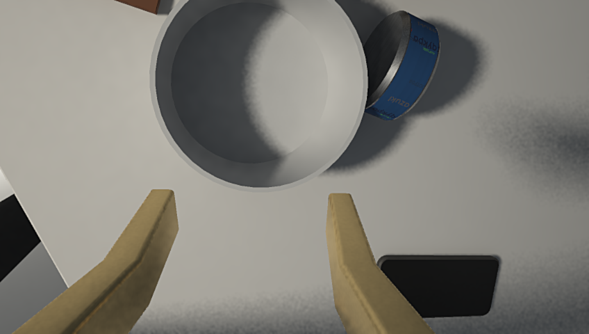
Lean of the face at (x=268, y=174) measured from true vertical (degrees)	6
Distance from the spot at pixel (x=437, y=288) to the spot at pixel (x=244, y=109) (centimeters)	27.8
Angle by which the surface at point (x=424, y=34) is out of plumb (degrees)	56
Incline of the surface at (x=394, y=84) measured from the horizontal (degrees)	28
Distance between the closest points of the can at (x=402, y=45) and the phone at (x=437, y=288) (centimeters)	14.7
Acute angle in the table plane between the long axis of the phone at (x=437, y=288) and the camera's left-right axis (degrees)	6
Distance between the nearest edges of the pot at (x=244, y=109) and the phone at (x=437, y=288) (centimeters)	14.1
